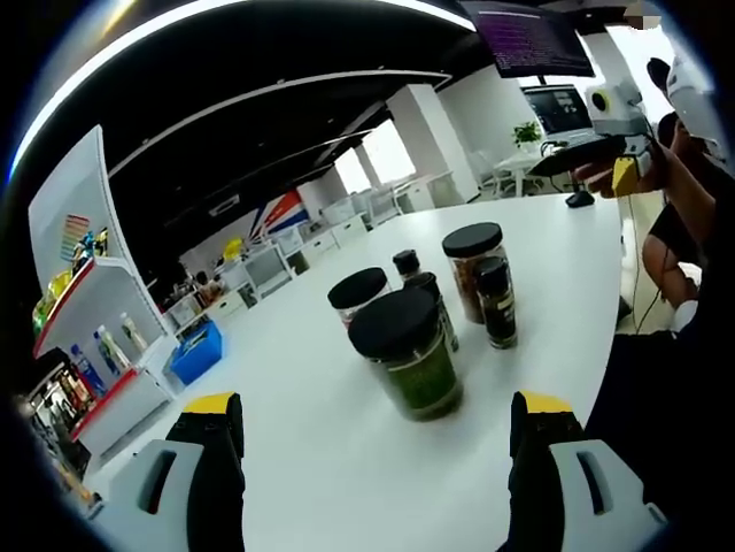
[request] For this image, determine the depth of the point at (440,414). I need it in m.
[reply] About 0.226 meters
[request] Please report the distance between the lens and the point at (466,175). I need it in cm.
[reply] About 395.1 centimeters
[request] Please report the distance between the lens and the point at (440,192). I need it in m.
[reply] About 3.700 meters
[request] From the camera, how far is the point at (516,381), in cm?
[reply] About 21.4 centimeters
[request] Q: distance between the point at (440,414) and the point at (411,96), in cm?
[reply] About 467.6 centimeters
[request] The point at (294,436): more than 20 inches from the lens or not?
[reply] No
